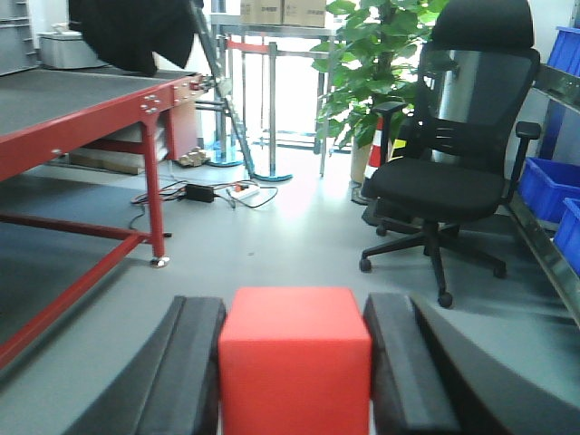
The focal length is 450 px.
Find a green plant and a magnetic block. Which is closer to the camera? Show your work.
Green plant: pixel (381, 35), depth ≈ 248.6 cm
Magnetic block: pixel (294, 343), depth ≈ 9.0 cm
Comparison: 9.0 < 248.6
Closer: magnetic block
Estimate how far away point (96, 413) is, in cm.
7.2
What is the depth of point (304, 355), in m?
0.090
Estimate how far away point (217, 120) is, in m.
3.293
